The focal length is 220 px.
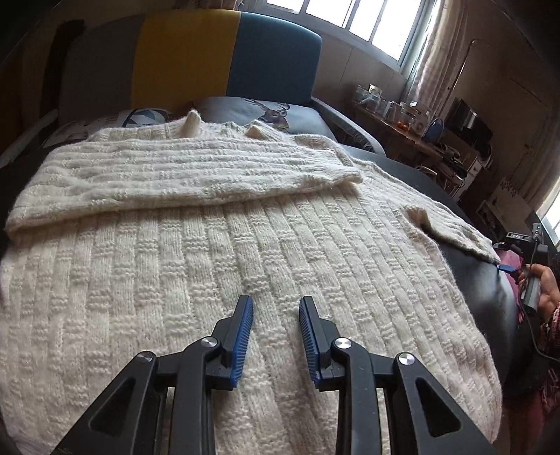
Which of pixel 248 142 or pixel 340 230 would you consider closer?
pixel 340 230

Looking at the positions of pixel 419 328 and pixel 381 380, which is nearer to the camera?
pixel 381 380

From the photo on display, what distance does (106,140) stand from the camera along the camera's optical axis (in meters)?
0.178

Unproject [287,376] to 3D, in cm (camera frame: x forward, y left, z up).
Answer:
(9.2, -0.6, -6.7)

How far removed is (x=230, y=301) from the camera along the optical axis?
0.113 m

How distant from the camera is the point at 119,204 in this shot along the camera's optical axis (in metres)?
0.124

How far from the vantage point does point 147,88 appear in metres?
0.541

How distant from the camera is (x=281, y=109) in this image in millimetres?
656

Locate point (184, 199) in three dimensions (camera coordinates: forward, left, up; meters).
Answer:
(0.151, 0.069, 0.033)

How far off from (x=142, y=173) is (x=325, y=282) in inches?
6.82

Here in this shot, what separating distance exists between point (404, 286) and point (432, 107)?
65.06 inches

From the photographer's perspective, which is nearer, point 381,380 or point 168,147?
point 381,380

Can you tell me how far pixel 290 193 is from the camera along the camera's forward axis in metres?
0.202

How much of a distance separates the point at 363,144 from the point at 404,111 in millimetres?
752

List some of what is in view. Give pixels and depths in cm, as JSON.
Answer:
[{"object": "deer cushion", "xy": [269, 112], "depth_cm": 62.6}, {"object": "cream knitted sweater", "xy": [217, 252], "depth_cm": 13.4}]

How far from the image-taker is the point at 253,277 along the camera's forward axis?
0.128 m

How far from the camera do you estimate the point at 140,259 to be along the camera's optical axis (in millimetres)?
112

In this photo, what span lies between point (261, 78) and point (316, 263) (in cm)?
84.9
